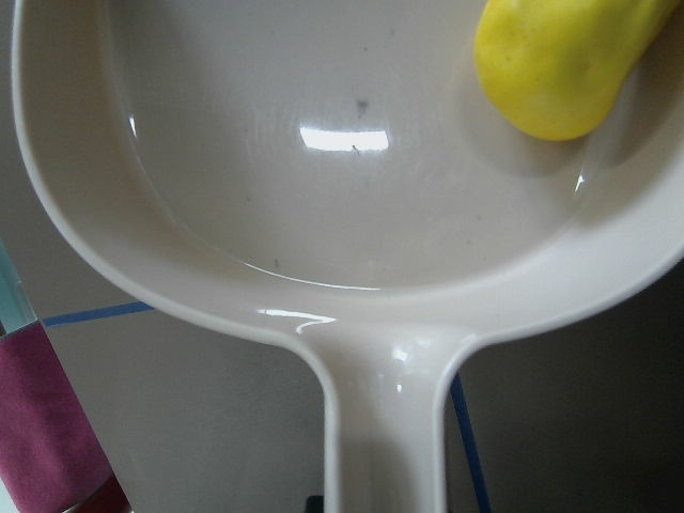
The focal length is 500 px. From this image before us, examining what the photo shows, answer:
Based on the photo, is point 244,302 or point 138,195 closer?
point 244,302

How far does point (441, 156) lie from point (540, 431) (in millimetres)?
317

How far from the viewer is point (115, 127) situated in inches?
7.40

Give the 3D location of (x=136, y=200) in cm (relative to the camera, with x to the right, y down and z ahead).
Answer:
(-7.6, -2.2, 18.2)

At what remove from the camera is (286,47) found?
0.184 metres

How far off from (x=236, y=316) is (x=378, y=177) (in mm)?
74

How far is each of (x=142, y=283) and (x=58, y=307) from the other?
420mm

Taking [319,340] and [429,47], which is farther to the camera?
[429,47]

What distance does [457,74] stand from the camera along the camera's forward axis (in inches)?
7.21

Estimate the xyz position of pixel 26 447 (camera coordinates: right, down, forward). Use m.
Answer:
(-0.369, 0.219, 0.576)

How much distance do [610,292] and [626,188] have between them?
0.048 meters

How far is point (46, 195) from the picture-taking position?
15.5 centimetres

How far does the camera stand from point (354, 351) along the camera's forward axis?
0.140 metres

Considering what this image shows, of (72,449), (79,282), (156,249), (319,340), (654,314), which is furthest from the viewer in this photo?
(72,449)

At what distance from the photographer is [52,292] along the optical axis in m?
0.496

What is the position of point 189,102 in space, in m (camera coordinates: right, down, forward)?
(-0.058, -0.060, 0.189)

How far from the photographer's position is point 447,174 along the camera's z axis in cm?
18.5

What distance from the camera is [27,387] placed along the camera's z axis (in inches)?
21.96

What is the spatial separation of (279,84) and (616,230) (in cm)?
12.8

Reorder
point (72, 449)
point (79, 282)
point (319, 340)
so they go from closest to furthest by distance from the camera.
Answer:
point (319, 340), point (79, 282), point (72, 449)

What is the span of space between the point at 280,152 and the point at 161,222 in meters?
0.051

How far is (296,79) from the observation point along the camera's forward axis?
0.184 metres

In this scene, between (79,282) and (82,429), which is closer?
(79,282)
